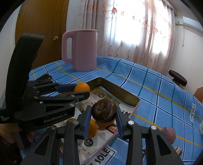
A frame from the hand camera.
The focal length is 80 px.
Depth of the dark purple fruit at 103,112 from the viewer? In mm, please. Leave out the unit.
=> 98
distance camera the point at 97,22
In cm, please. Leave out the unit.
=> 76.2
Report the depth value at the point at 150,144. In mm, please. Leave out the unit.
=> 44
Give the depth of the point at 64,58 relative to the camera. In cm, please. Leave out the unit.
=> 33.6
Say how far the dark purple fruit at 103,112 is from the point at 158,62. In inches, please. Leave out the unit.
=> 79.8
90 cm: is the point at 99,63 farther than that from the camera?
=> nope
